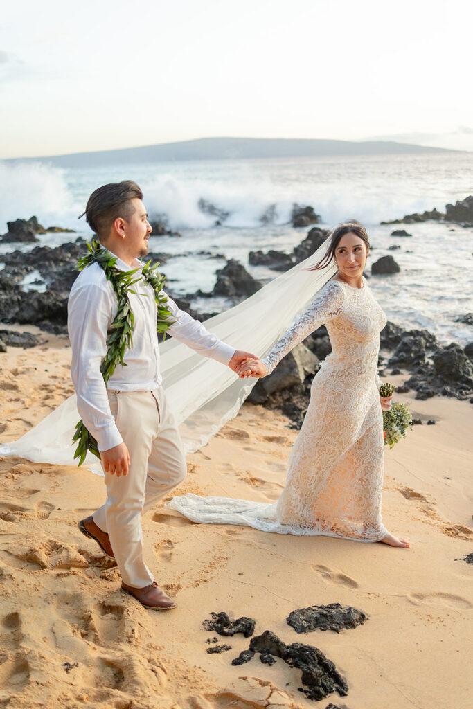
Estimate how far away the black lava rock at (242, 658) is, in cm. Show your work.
Endpoints: (233, 665), (250, 650)
Actual span: about 11.3 cm
Span in pixels = sqrt((250 - 233)^2 + (665 - 650)^2) = 23 px
Focal length: about 610 px
Distance from the camera = focal length * actual span / span in pixels = 610 * 11.3 / 23 = 299.7 cm
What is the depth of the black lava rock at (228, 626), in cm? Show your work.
Endpoints: (204, 620), (254, 631)
Actual span: about 26.9 cm
Span in pixels = sqrt((254 - 204)^2 + (631 - 620)^2) = 51 px
Distance from the camera = focal length * actual span / span in pixels = 610 * 26.9 / 51 = 321.7 cm
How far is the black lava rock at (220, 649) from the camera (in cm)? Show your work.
Endpoints: (206, 650), (231, 648)
Actual span: about 12.3 cm
Span in pixels = sqrt((231 - 206)^2 + (650 - 648)^2) = 25 px
Distance from the camera = focal length * actual span / span in pixels = 610 * 12.3 / 25 = 300.1 cm
